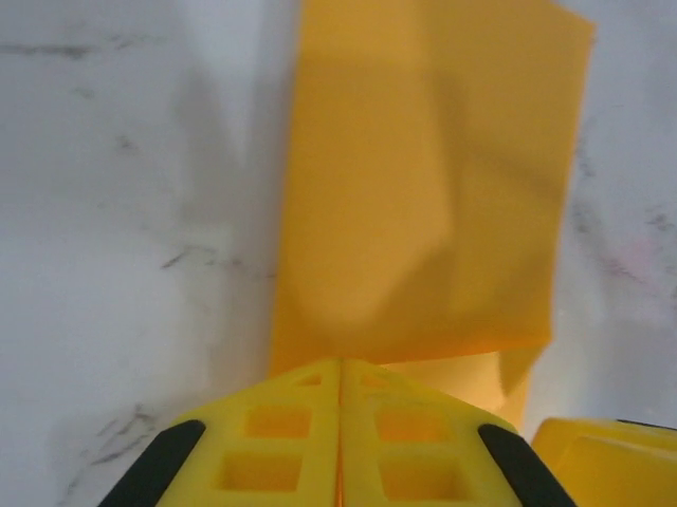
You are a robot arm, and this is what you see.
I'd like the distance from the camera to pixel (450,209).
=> The camera is 11.2 cm from pixel (450,209).
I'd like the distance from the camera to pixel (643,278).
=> The camera is 16.9 cm from pixel (643,278).
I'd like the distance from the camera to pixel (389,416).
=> The camera is 7.0 cm from pixel (389,416).
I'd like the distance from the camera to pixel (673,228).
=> The camera is 17.4 cm from pixel (673,228).
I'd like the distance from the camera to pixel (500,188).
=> The camera is 12.0 cm from pixel (500,188).
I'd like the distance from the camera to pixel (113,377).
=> The camera is 7.9 cm from pixel (113,377).
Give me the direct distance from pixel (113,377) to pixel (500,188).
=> The distance is about 10.8 cm.
